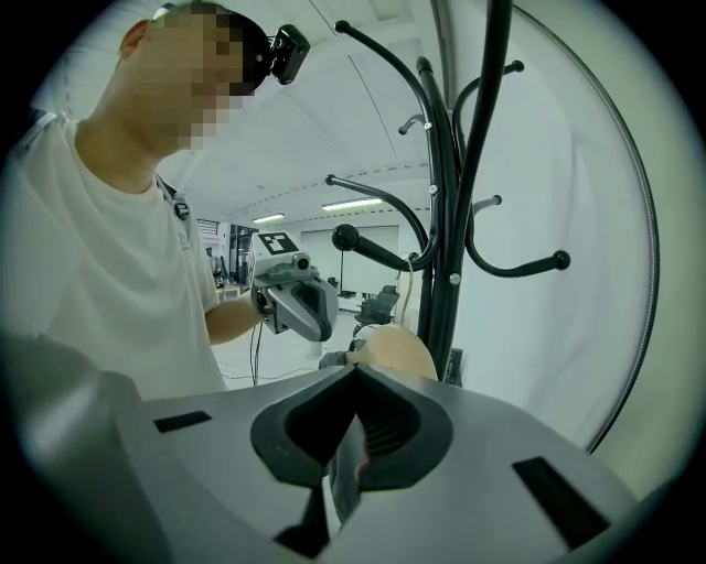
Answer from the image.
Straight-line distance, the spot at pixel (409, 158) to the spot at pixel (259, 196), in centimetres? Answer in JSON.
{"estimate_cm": 312}
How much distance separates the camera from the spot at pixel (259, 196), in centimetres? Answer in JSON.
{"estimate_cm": 318}
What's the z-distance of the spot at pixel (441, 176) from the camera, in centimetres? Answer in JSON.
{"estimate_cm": 16}
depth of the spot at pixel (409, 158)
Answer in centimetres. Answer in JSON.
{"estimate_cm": 192}
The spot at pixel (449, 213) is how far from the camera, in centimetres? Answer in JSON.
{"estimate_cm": 16}
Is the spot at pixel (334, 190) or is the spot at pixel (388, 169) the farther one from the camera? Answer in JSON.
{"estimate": "spot at pixel (334, 190)"}
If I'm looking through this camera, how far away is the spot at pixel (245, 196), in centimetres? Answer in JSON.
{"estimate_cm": 310}
